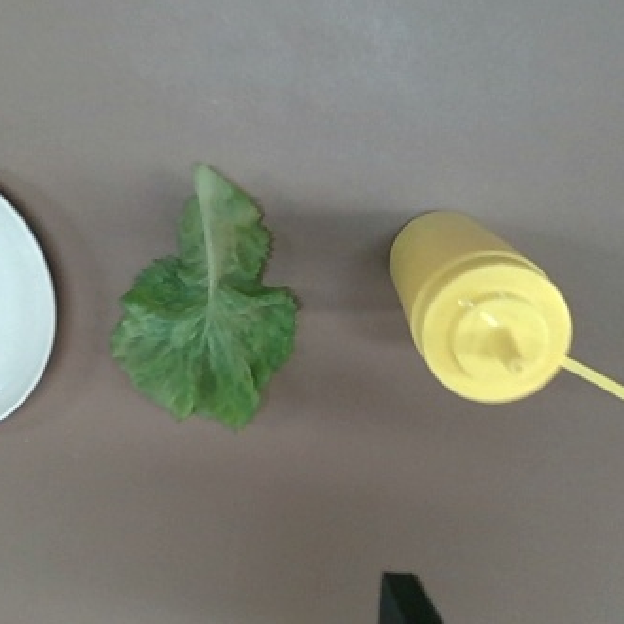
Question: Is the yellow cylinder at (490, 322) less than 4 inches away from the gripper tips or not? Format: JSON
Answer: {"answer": false}

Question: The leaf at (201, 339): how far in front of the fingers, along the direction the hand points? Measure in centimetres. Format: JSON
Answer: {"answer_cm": 31.8}

